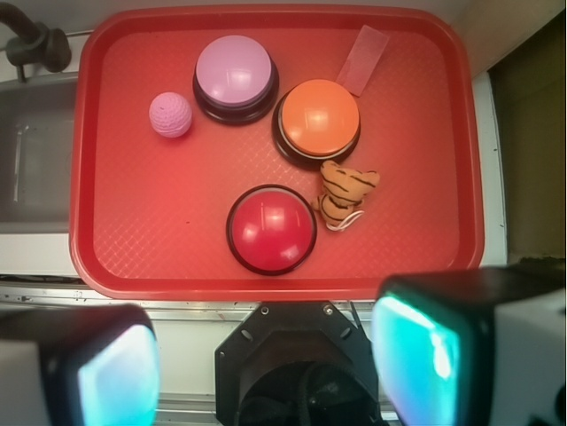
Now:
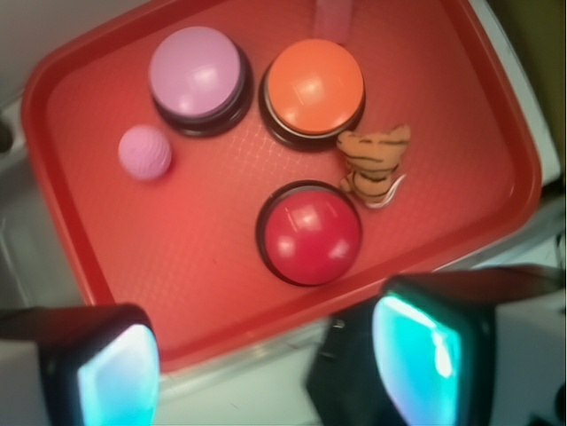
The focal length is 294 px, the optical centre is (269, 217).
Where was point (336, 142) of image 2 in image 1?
[320, 166]
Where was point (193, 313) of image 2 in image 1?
[153, 259]
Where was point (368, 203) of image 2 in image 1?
[327, 224]
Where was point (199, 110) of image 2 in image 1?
[225, 100]
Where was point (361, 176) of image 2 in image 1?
[328, 199]
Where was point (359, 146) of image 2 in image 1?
[334, 174]
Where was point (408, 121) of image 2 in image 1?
[385, 174]
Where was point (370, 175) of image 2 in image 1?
[335, 200]
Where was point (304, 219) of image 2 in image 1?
[272, 217]
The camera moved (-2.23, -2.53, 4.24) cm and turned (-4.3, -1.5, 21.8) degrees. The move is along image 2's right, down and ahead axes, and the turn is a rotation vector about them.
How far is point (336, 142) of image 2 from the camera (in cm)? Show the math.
Same point in image 1: (320, 166)
Lens distortion: small
Without the rotation = (320, 166) rotated by (4.3, 1.5, -21.8) degrees = (301, 126)
Disparity in x = 301 - 336 = -35 px
Pixels from centre = 301 - 269 = 32 px
Depth = (focal length * move right - pixels from centre * move ahead) / disparity = (294 * (-2.23) - 32 * 4.24) / (-35) = (-655.62 - 135.68) / (-35) = -791.3 / (-35) = 22.6 cm
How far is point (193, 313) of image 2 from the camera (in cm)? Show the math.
Same point in image 1: (153, 259)
Lens distortion: small
Without the rotation = (153, 259) rotated by (4.3, 1.5, -21.8) degrees = (182, 275)
Disparity in y = 275 - 313 = -38 px
Pixels from centre = 275 - 217 = 58 px
Depth = (focal length * move down - pixels from centre * move ahead) / disparity = (294 * (-2.53) - 58 * 4.24) / (-38) = (-743.82 - 245.92) / (-38) = -989.74 / (-38) = 26.0 cm
